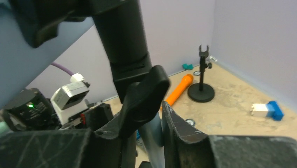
Let me know the depth of pixel column 91, row 70. Answer in millimetres.
674 millimeters.
Find the distance between pixel column 234, row 79 and the camera. Answer in millimetres.
698 millimeters.
depth from camera for pixel column 232, row 75
Answer in millimetres.
716 millimeters.
